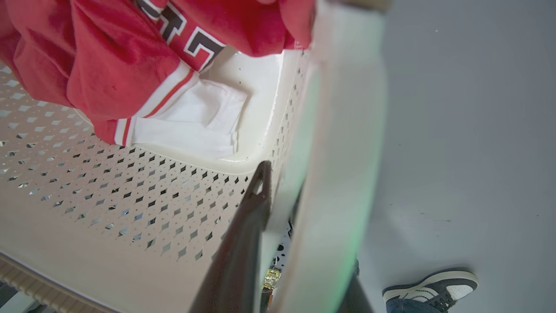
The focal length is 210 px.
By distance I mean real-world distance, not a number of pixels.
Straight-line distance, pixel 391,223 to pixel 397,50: 0.40 m.
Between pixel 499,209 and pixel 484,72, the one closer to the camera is pixel 484,72.
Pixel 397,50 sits 0.38 m from the camera.
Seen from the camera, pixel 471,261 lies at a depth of 0.55 m.
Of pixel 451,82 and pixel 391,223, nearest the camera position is pixel 451,82.
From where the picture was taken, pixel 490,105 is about 0.39 m away.
